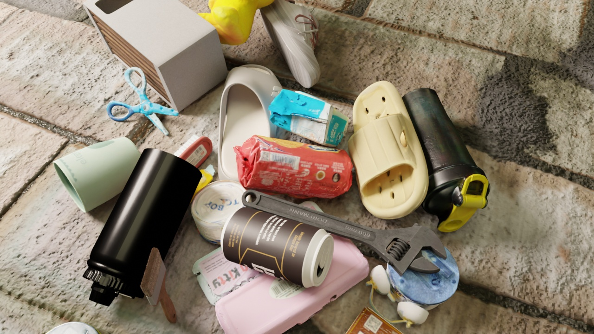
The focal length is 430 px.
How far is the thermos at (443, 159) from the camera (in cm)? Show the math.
Opposite edges: (403, 96), (474, 213)
Real size across the view ~ 20.5 cm
Apparent size = sqrt((474 - 403)**2 + (213 - 96)**2) = 137 px
Depth = focal length * real size / apparent size = 430 * 20.5 / 137 = 64.3 cm
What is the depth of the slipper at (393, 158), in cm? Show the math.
Opposite edges: (369, 85), (403, 217)
Real size across the view ~ 20.3 cm
Apparent size = sqrt((403 - 369)**2 + (217 - 85)**2) = 136 px
Depth = focal length * real size / apparent size = 430 * 20.3 / 136 = 64.2 cm
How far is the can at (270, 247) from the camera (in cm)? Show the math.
Opposite edges: (223, 228), (331, 263)
Real size across the view ~ 14.0 cm
Apparent size = sqrt((331 - 223)**2 + (263 - 228)**2) = 114 px
Depth = focal length * real size / apparent size = 430 * 14.0 / 114 = 52.8 cm
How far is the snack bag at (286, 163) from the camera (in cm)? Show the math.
Opposite edges: (235, 159), (352, 179)
Real size across the view ~ 17.0 cm
Apparent size = sqrt((352 - 235)**2 + (179 - 159)**2) = 119 px
Depth = focal length * real size / apparent size = 430 * 17.0 / 119 = 61.4 cm
